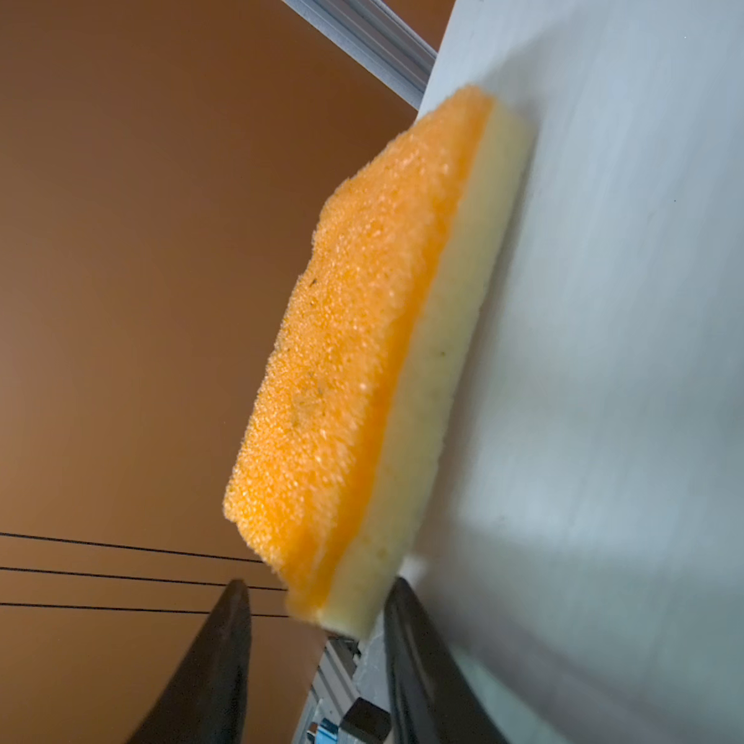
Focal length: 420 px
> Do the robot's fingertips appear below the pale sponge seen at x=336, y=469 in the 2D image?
yes
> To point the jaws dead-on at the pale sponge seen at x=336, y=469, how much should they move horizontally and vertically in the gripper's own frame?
0.6 cm right, then 2.4 cm up
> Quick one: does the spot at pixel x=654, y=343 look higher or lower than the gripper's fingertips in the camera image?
higher
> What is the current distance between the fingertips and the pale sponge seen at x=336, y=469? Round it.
roughly 1 inch
